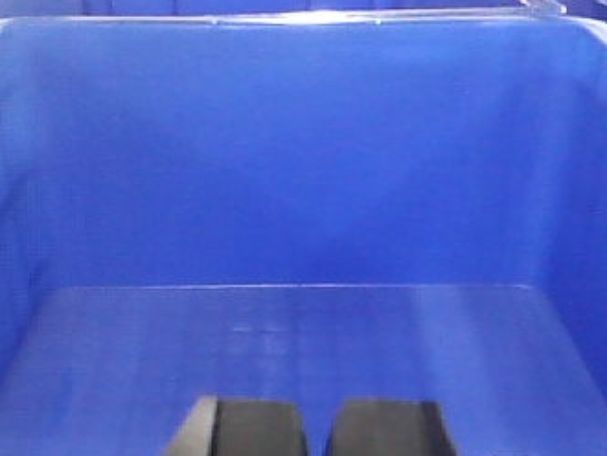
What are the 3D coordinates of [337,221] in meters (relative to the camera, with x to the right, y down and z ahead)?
(0.020, -0.004, 0.526)

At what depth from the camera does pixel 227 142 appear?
509 mm

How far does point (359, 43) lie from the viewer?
1.615ft

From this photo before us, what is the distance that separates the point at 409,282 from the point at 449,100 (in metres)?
0.110

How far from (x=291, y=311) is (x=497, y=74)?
173 millimetres

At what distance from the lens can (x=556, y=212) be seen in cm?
50.3

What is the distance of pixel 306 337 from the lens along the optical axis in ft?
1.606

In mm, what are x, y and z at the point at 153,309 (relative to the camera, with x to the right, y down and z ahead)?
(-86, 47, 514)

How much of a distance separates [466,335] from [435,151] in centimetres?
10.4

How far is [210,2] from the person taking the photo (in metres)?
0.903

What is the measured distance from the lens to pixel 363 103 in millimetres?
503

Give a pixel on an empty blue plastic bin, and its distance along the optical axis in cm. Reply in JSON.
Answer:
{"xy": [271, 359], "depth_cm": 47.1}

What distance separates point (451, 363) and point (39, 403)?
20.7cm

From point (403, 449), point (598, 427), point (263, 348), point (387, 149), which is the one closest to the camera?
point (403, 449)

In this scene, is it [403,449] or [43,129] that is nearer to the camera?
[403,449]

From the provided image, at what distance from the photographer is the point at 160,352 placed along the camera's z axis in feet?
1.558

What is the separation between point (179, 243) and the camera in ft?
1.734

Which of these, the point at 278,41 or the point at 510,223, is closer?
the point at 278,41
